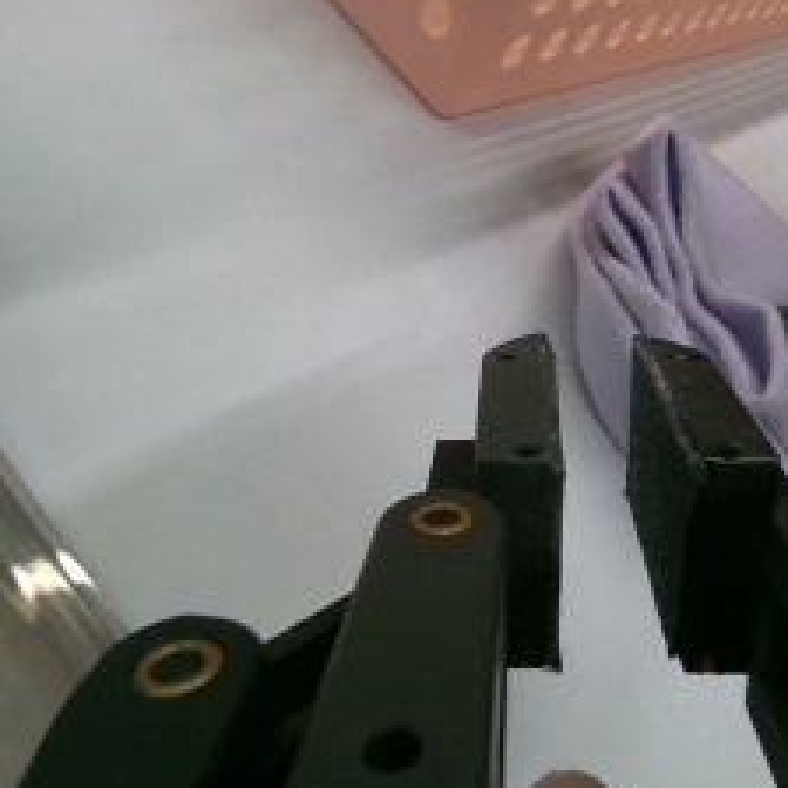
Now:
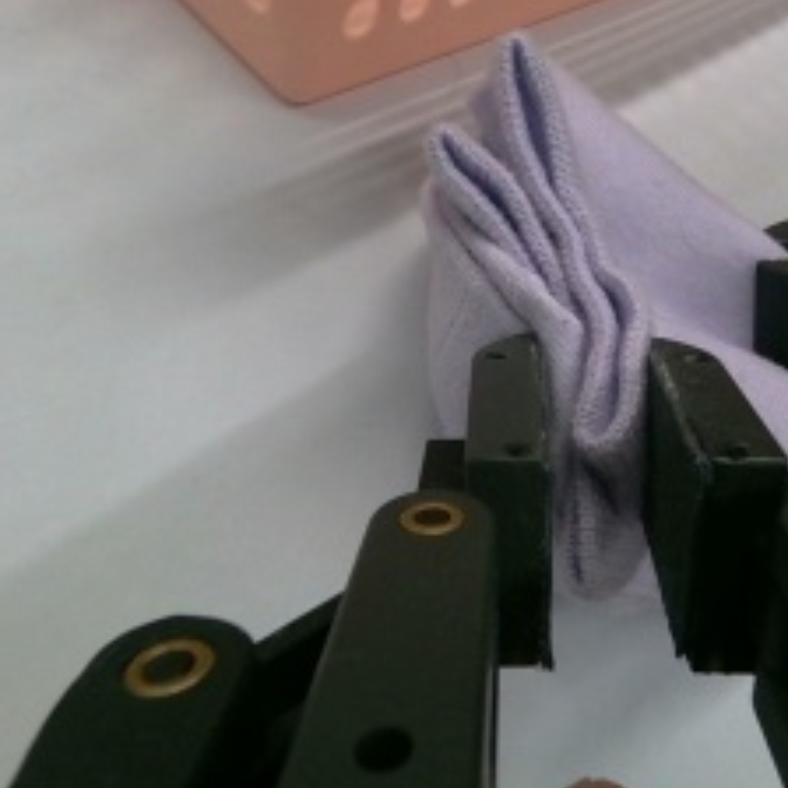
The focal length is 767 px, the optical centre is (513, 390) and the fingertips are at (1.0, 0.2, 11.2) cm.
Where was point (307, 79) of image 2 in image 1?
[459, 97]
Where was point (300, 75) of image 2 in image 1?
[454, 94]
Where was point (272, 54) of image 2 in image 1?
[434, 73]
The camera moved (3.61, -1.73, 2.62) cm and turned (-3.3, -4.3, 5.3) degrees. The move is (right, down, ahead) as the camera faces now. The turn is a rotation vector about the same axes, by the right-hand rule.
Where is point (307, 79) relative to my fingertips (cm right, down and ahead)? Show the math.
In image 1: (459, 97)
Lens distortion: small
With the camera's turn undone = (459, 97) rotated by (3.3, 4.3, -5.3) degrees = (487, 50)
Shift in x = 487 - 307 = 180 px
Pixels from centre = 487 - 513 = -26 px
Depth = (focal length * move right - pixels from centre * move ahead) / shift = (767 * 3.61 - (-26) * 2.62) / 180 = (2768.87 - (-68.12)) / 180 = 2836.99 / 180 = 15.8 cm
Right of the camera = (x - centre x) * depth / focal length = (307 - 513) * 15.8 / 767 = -4.2 cm
Down from the camera = (y - centre y) * depth / focal length = (79 - 390) * 15.8 / 767 = -6.4 cm
Offset = (right, down, depth) - fingertips = (-4.2, -6.4, 15.8) - (1.0, 0.2, 11.2) = (-5.2, -6.6, 4.6) cm
Between the fingers? no
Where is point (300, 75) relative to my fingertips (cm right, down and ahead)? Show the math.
In image 1: (454, 94)
Lens distortion: small
With the camera's turn undone = (454, 94) rotated by (3.3, 4.3, -5.3) degrees = (481, 48)
Shift in x = 481 - 300 = 181 px
Pixels from centre = 481 - 513 = -32 px
Depth = (focal length * move right - pixels from centre * move ahead) / shift = (767 * 3.61 - (-32) * 2.62) / 181 = (2768.87 - (-83.84)) / 181 = 2852.71 / 181 = 15.8 cm
Right of the camera = (x - centre x) * depth / focal length = (300 - 513) * 15.8 / 767 = -4.4 cm
Down from the camera = (y - centre y) * depth / focal length = (75 - 390) * 15.8 / 767 = -6.5 cm
Offset = (right, down, depth) - fingertips = (-4.4, -6.5, 15.8) - (1.0, 0.2, 11.2) = (-5.4, -6.7, 4.6) cm
Between the fingers? no
